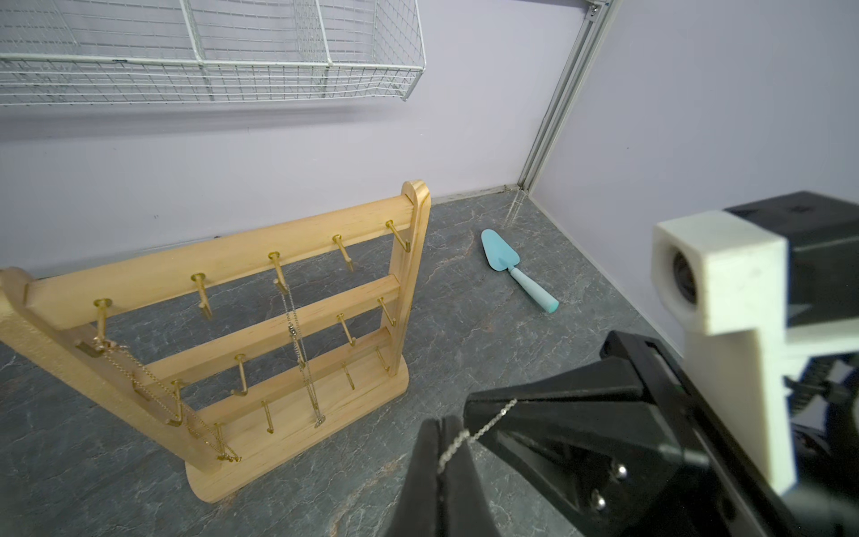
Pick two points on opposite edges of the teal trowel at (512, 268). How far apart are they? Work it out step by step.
True size ≈ 19.1 cm
Edges: (481, 237), (554, 310)
Size in pixels = √((554 - 481)² + (310 - 237)²) = 103 px
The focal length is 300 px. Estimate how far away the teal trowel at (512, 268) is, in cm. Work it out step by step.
Distance from the camera = focal length · true size / size in pixels = 300 · 19.1 / 103 = 55.6 cm
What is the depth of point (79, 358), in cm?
16.4
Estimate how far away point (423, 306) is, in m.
0.506
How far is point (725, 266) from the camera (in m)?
0.076
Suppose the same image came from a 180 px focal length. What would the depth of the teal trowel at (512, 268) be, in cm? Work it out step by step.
Distance from the camera = focal length · true size / size in pixels = 180 · 19.1 / 103 = 33.4 cm
